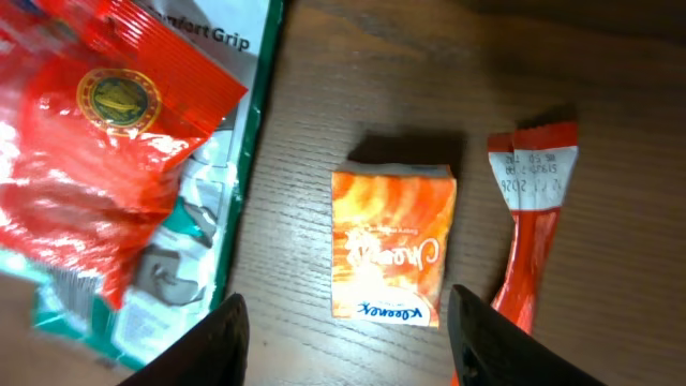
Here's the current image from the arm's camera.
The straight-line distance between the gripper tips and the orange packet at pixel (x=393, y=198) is 6.2 centimeters.
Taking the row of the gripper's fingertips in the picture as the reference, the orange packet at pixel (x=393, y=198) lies above it.
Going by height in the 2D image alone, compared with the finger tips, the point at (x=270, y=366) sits lower.
